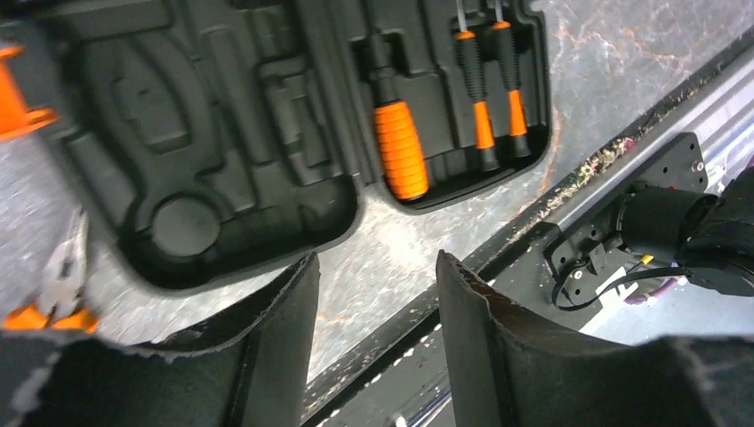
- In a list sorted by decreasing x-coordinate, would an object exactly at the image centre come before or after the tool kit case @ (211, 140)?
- Before.
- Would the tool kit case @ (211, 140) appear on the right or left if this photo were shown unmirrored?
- Left.
